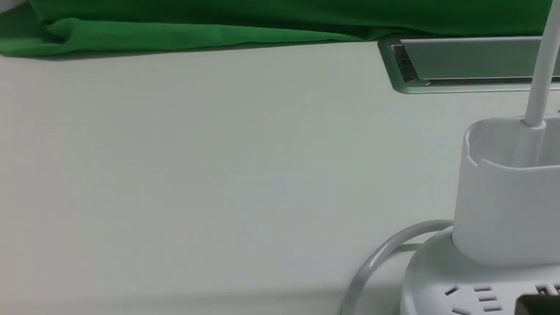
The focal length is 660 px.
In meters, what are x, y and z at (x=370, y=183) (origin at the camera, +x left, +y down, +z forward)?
(-0.059, 0.017, 0.430)

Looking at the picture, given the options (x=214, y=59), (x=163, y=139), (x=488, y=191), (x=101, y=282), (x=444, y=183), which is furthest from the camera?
(x=214, y=59)

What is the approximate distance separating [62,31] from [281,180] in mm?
311

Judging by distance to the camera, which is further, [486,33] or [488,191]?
[486,33]

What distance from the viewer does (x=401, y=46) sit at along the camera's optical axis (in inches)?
24.04

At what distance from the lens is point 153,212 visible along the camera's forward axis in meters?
0.418

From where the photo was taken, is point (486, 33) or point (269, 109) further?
point (486, 33)

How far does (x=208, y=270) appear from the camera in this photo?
368mm

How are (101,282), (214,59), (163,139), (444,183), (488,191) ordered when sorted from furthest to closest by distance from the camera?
(214,59), (163,139), (444,183), (101,282), (488,191)

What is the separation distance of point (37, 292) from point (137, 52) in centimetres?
32.2

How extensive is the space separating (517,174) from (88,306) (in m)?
0.225

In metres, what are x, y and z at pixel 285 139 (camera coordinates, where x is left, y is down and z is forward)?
(-0.004, -0.013, 0.484)

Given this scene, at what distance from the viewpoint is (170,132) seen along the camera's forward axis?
50.2cm

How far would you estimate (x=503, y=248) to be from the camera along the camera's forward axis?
12.09 inches

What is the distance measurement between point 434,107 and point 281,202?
0.544 feet

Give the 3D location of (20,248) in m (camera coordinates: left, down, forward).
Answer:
(0.149, 0.053, 0.394)

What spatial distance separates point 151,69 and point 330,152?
0.707 feet

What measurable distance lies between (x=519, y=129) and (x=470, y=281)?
75 mm

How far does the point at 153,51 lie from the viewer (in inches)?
24.93

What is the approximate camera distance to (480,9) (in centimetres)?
61.3

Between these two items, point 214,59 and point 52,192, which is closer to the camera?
point 52,192

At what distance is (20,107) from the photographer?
0.548 m

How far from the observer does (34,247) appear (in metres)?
0.395
